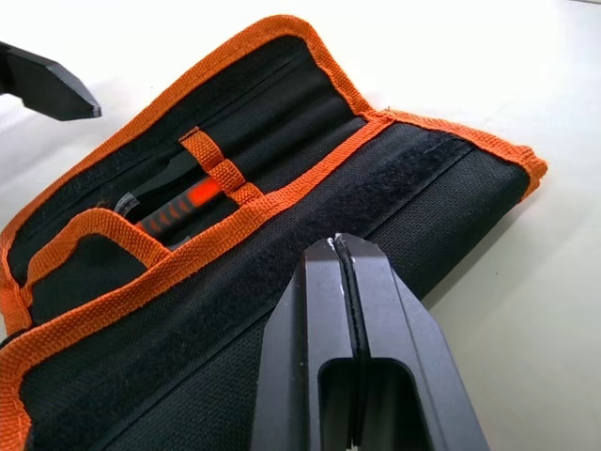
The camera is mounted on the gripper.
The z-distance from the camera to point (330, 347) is 0.058 metres.
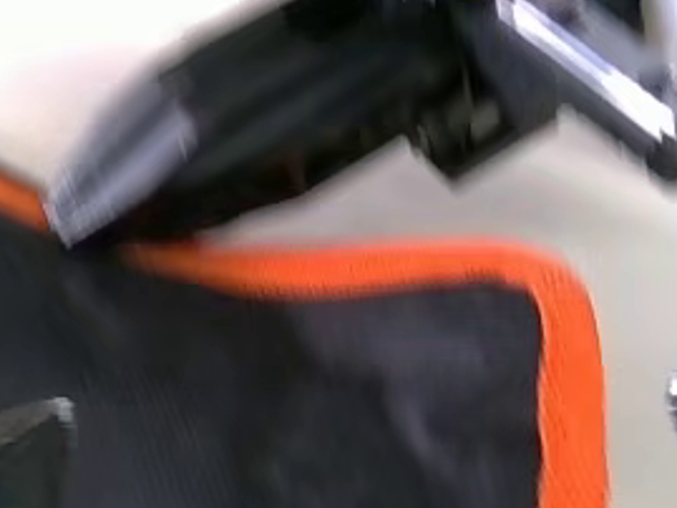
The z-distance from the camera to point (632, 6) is 0.190 metres.
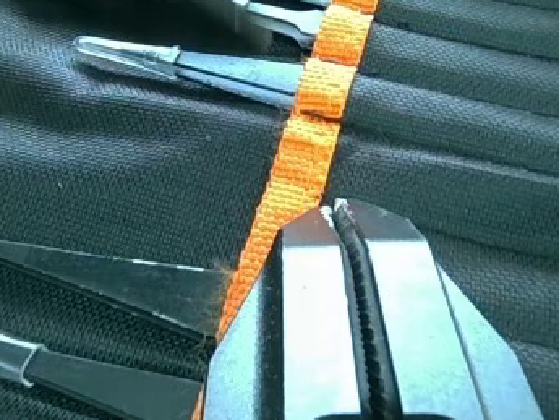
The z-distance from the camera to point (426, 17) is 0.135 metres.
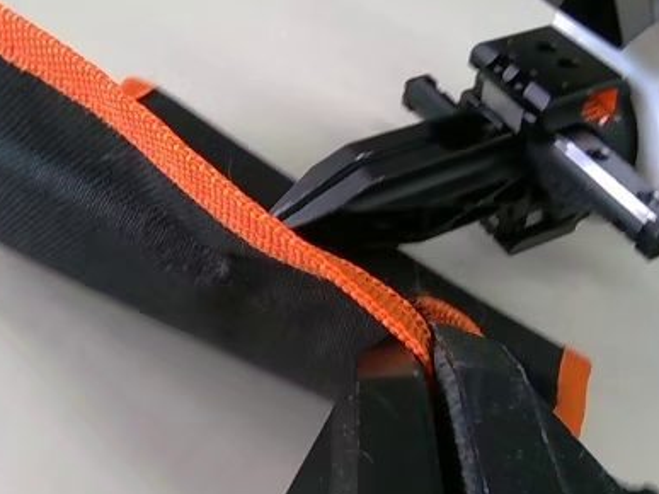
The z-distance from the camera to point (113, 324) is 0.173 metres.
